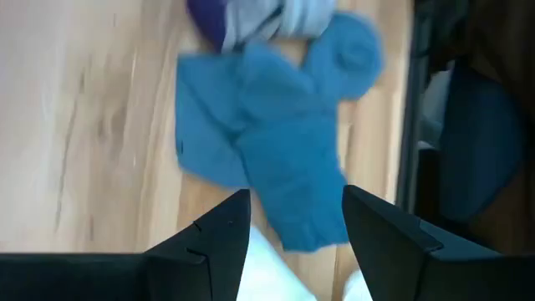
Operator: Would the gripper still be short of the grey-blue sock at column 284, row 168 after advancing 10 centimeters in the direction it points? Answer yes or no.
Robot: No.
